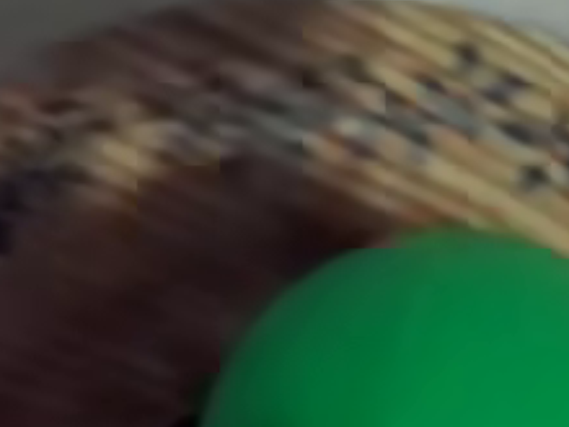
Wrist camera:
The surface at 311,125 has a depth from the camera of 21.0 cm.
In the real scene, the surface at 3,187 and the board located at 1,298 are separated by 2.3 cm, point to point.
Straight-line distance, the surface at 156,177 to the surface at 115,151: 1.0 cm.
From the lens, the board located at 1,298 is about 20.3 cm away.
The camera sees the surface at 156,177 at a depth of 20.6 cm.
The estimated depth of the surface at 115,151 from the camera is 20.4 cm.
